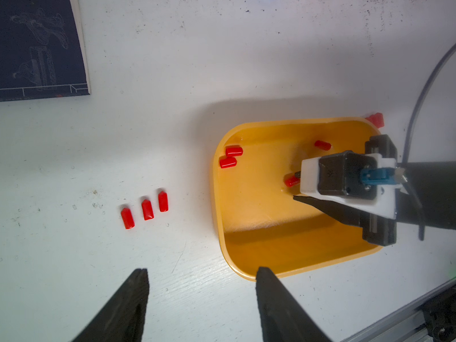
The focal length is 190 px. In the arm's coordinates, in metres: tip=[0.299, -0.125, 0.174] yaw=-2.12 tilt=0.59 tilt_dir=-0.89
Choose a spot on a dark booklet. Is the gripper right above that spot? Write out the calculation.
Dark booklet: pixel (7, 50)
Spot straight below the gripper: (177, 220)
Offset right in the image ≈ -0.190 m
Offset up in the image ≈ 0.184 m
Image right, in the arm's axes = (cos(yaw), sin(yaw)) = (cos(-2.12), sin(-2.12)) = (-0.522, -0.853)
Image up, in the arm's axes = (-sin(yaw), cos(yaw)) = (0.853, -0.522)
Move = offset right × image right + offset up × image up = -0.190 × (-0.522, -0.853) + 0.184 × (0.853, -0.522) = (0.256, 0.066) m
Target = tip + move = (0.299, -0.125) + (0.256, 0.066) = (0.555, -0.059) m
Distance to move = √(0.256² + 0.066²) = 0.264 m
Lined up (within 0.02 m)? 0.264 ≥ 0.02, so no
